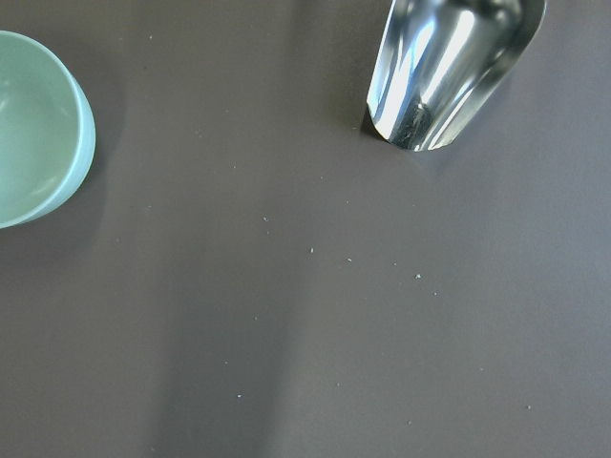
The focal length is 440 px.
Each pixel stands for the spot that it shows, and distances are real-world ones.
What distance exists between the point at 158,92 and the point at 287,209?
5.45 inches

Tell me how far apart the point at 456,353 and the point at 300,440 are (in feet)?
0.441

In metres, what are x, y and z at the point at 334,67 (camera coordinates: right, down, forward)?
(0.022, -0.124, 0.341)

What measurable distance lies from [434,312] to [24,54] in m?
0.348

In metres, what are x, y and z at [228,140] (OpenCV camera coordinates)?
(-0.060, -0.068, 0.343)

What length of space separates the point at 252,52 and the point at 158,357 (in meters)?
0.248

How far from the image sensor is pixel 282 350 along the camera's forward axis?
0.335 meters

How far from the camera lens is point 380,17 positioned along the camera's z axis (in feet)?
1.120

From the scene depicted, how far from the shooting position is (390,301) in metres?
0.332

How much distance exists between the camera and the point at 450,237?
332mm

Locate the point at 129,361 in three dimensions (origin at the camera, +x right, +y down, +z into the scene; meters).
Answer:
(-0.136, 0.104, 0.340)

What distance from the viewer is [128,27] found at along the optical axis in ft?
1.151

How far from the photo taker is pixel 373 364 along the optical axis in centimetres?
33.1

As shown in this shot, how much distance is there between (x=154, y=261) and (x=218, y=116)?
0.406 ft

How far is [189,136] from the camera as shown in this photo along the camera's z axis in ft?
1.131

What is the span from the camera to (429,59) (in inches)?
12.77

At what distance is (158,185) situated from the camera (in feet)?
1.131

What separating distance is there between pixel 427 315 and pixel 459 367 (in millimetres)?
45
